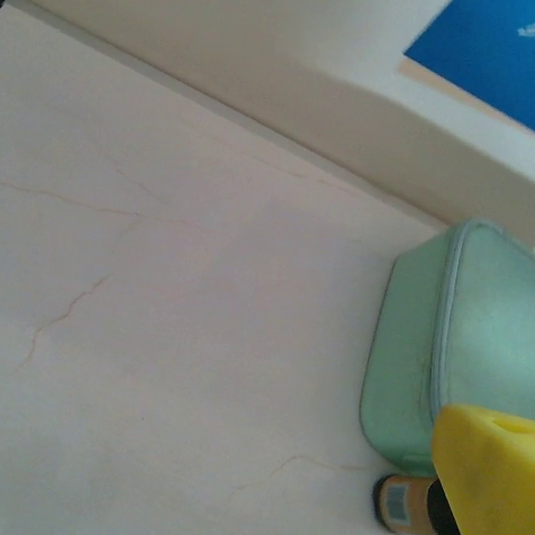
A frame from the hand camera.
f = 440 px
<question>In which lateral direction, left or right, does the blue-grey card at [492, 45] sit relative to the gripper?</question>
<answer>Right.</answer>
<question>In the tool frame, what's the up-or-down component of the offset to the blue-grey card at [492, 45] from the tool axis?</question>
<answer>0.079 m up.</answer>
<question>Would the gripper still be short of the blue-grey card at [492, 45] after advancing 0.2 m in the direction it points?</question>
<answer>Yes.</answer>
